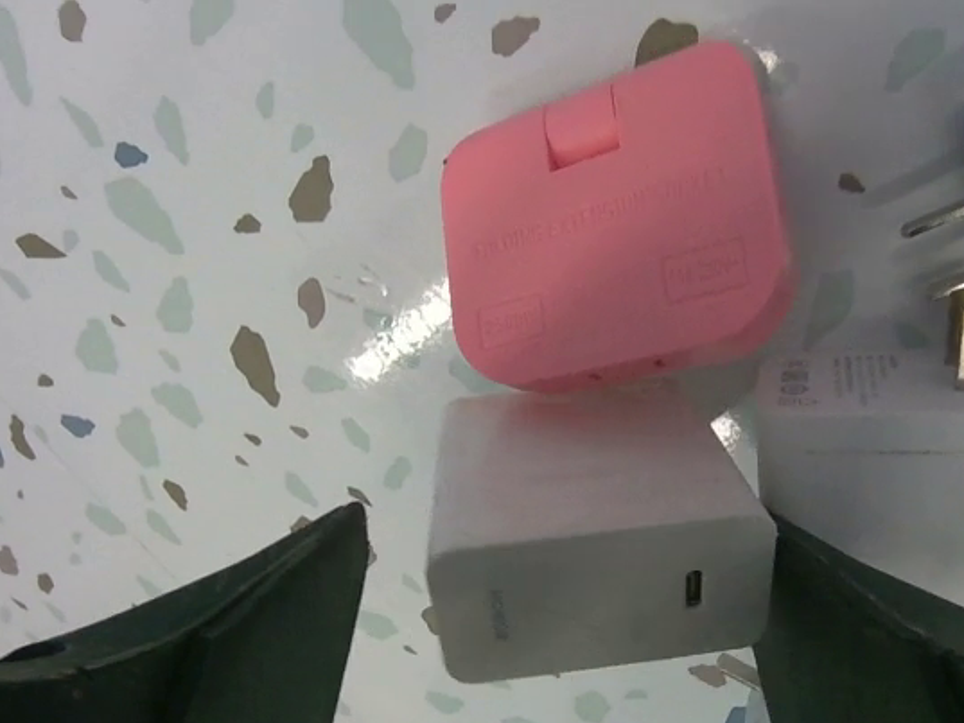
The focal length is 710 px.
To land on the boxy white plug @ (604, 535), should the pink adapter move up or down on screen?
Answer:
down
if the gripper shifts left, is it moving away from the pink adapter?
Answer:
Yes.
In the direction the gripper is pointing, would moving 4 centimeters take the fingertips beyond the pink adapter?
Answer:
Yes.
